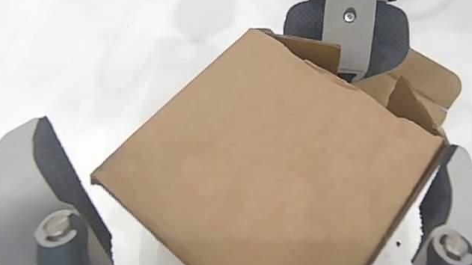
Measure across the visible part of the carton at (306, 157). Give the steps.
Actual size: about 8.3 cm
Edges: (207, 67), (390, 235)
Apparent size = sqrt((390 - 207)^2 + (235 - 67)^2) = 248 px
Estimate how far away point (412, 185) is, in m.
0.108
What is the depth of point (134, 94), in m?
0.224
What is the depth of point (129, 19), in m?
0.258
